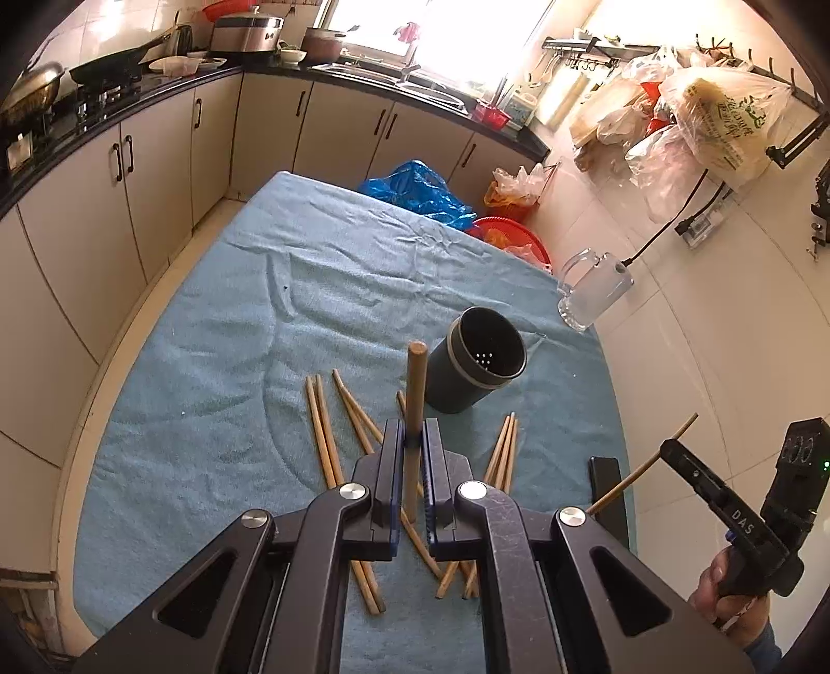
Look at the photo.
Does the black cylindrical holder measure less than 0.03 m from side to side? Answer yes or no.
No.
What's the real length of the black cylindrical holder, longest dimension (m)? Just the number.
0.124
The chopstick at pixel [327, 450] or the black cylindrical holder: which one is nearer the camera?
chopstick
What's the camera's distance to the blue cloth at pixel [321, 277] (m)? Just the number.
0.393
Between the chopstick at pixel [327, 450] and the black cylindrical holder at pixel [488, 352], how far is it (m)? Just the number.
0.196
